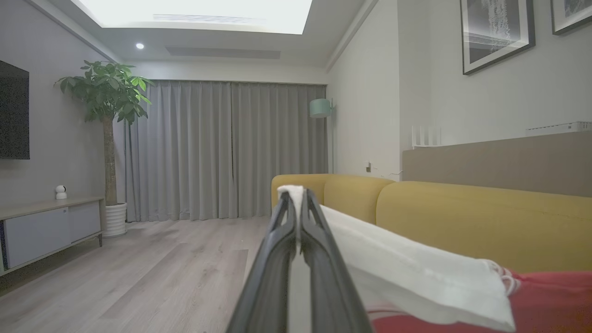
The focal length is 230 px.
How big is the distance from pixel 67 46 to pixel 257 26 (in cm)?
200.7

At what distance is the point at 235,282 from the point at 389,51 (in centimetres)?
214.2

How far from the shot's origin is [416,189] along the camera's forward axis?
1.179 meters

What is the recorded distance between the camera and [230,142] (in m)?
3.449

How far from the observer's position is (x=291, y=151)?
3.612 meters

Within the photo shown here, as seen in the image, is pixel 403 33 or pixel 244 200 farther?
pixel 244 200

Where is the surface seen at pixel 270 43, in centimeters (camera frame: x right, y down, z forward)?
(-32.9, -174.5, 293.7)

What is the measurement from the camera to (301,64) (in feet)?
11.481

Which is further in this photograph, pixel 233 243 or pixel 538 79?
pixel 233 243

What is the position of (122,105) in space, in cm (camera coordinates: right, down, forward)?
(-195.0, -80.3, 247.9)

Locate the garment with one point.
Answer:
[416, 278]

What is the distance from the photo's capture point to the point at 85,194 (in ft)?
8.147

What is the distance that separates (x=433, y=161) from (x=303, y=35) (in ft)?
7.437

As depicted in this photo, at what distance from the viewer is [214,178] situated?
3.423 metres

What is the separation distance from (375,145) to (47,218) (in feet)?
8.924

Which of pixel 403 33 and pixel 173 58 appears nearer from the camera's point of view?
pixel 403 33

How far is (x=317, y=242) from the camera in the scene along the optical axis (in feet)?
0.255

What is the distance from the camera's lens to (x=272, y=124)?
3.549m
